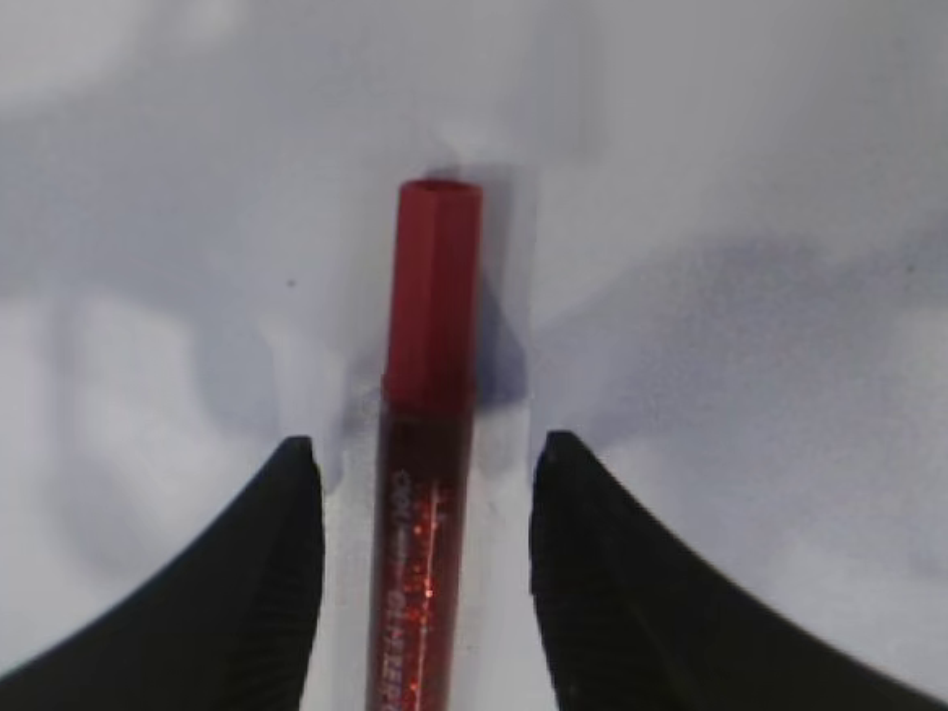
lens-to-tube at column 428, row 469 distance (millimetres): 115
